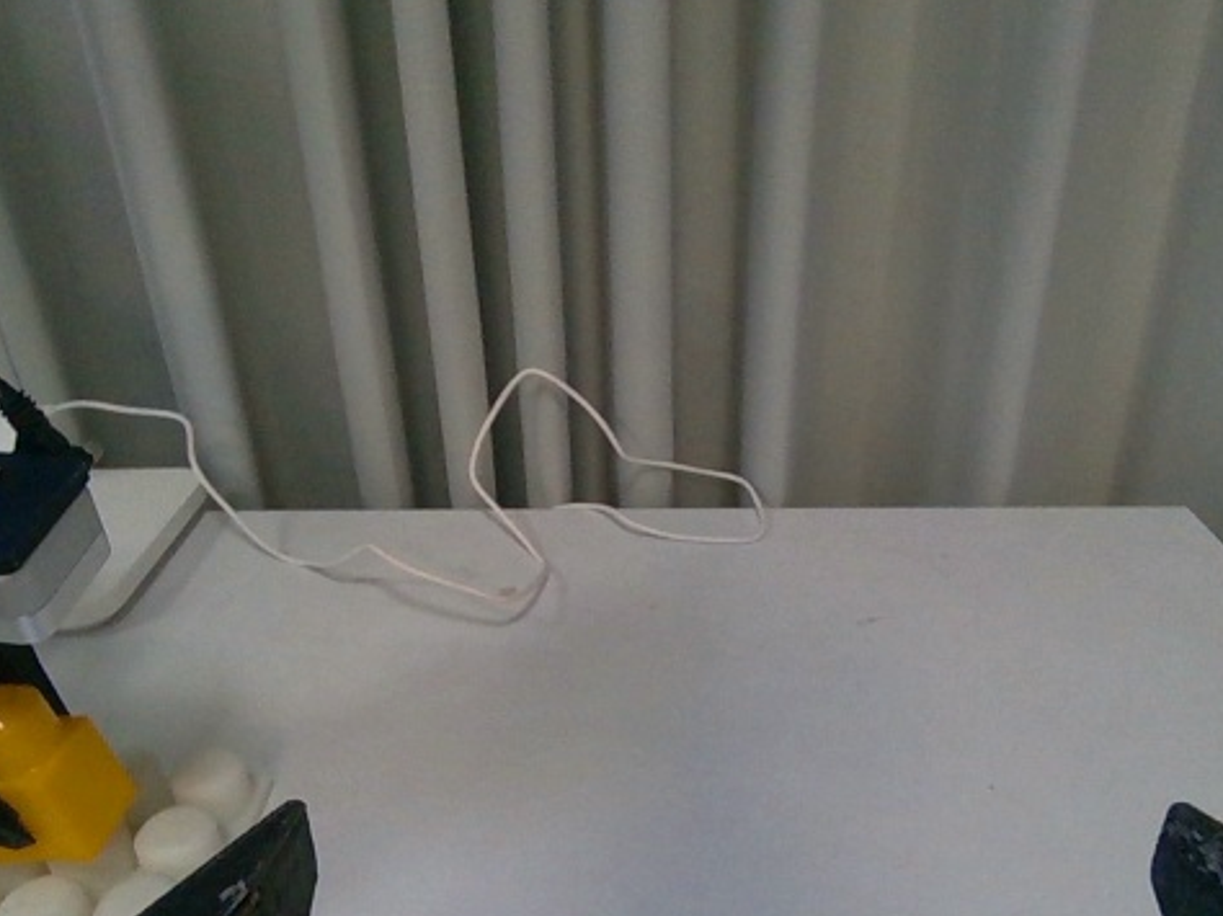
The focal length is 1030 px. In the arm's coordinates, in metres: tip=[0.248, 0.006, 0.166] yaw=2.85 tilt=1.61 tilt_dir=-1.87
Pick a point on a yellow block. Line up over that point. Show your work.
Yellow block: at (47, 765)
Going straight down, the gripper lands: below the picture
Gap right in the picture ≈ -0.178 m
Gap up in the picture ≈ 0.158 m
Picture right, in the arm's axes = (cos(yaw), sin(yaw)) = (cos(2.85), sin(2.85)) = (-0.958, 0.287)
Picture up, in the arm's axes = (-sin(yaw), cos(yaw)) = (-0.287, -0.958)
Move = gap right × picture right + gap up × picture up = -0.178 × (-0.958, 0.287) + 0.158 × (-0.287, -0.958) = (0.125, -0.202) m
New position = tip + move = (0.248, 0.006) + (0.125, -0.202) = (0.373, -0.196) m
Distance to move = √(0.125² + (-0.202)²) = 0.238 m
Lined up before the move (within 0.02 m)? 0.238 ≥ 0.02, so no
